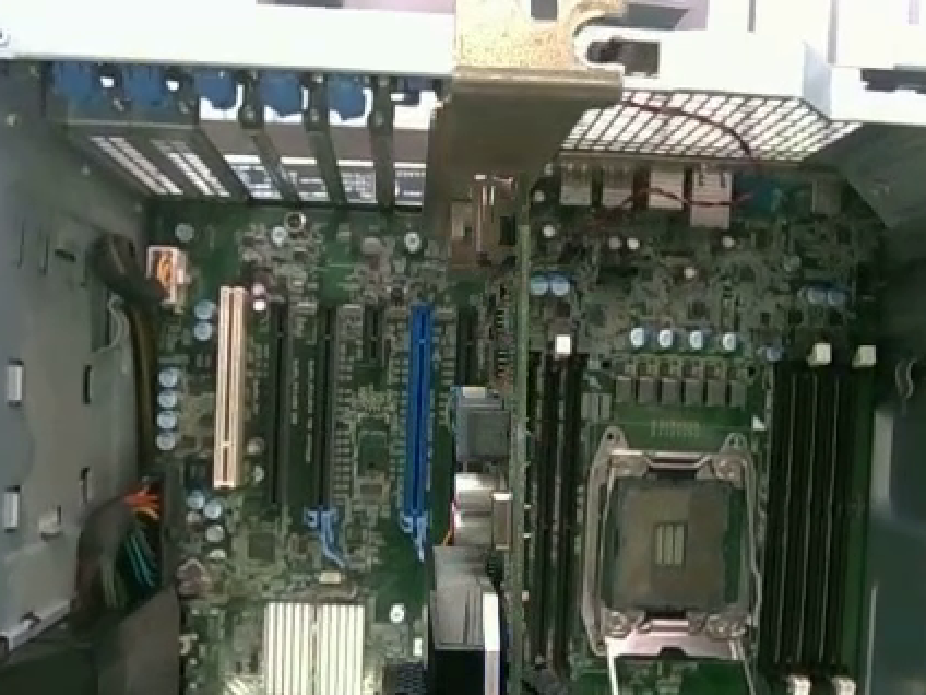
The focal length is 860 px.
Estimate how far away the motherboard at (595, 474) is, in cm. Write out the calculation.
True size: about 31.2 cm
Opposite edges: (164, 461), (863, 483)
Size in pixels = sqrt((863 - 164)^2 + (483 - 461)^2) = 699 px
Distance from the camera = focal length * true size / size in pixels = 860 * 31.2 / 699 = 38.4 cm
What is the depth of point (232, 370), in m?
0.366
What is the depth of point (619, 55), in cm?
23.0
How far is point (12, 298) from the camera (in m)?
0.255
